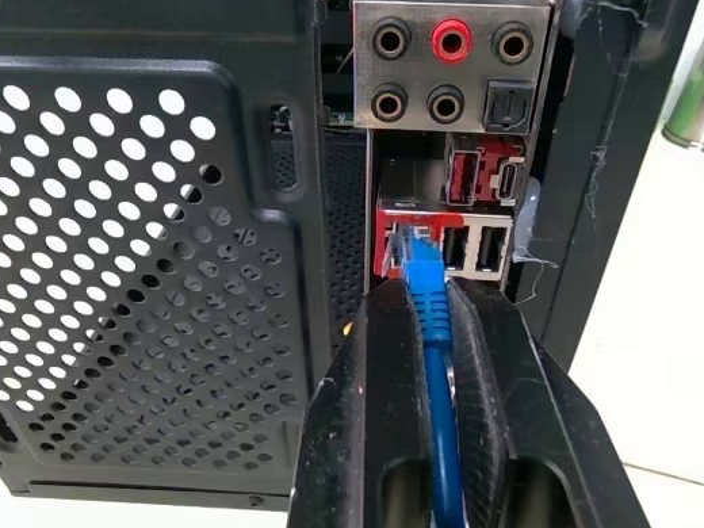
Along the camera's viewing axis, the spot at (435, 274) is 0.103 m out.
Between the spot at (555, 110) and the spot at (11, 455), the more distant from the lens is the spot at (11, 455).
The spot at (94, 469) lies at a distance from the spot at (473, 164) of about 0.170 m.
The spot at (517, 233) lies at a distance from the spot at (435, 274) of about 0.030 m.
